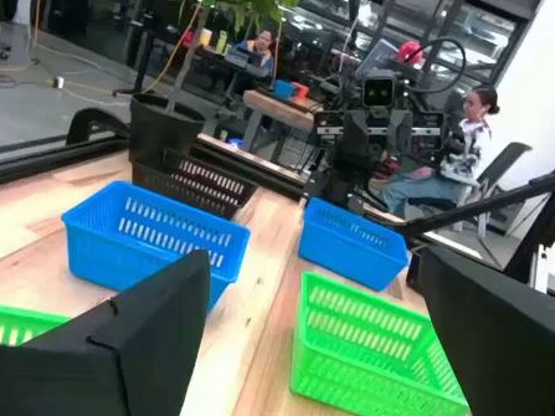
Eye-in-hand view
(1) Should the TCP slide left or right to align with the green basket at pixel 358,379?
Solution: right
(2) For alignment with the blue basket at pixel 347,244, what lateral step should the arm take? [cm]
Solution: 8.1 to the right
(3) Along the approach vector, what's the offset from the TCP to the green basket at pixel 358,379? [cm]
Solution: 14.5
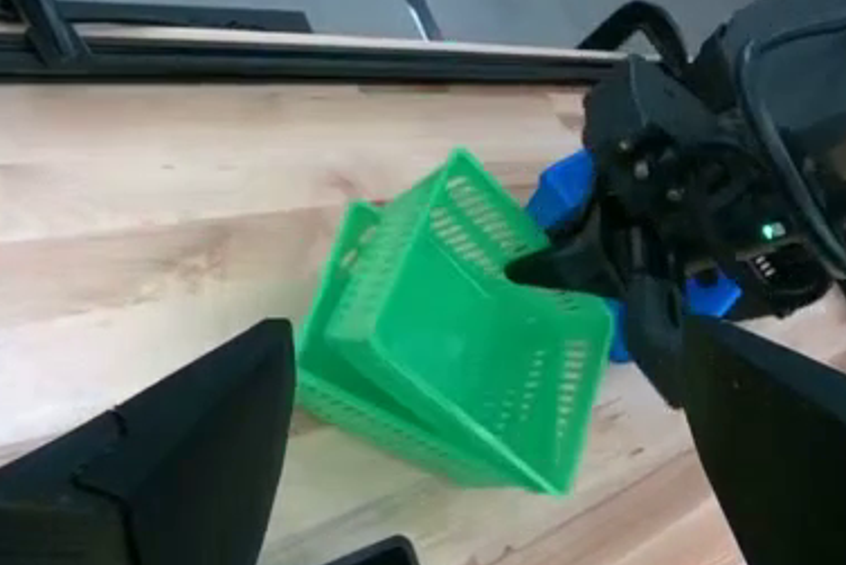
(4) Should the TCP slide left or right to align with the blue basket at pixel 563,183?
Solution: right
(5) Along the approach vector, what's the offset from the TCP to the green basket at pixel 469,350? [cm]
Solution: 27.1
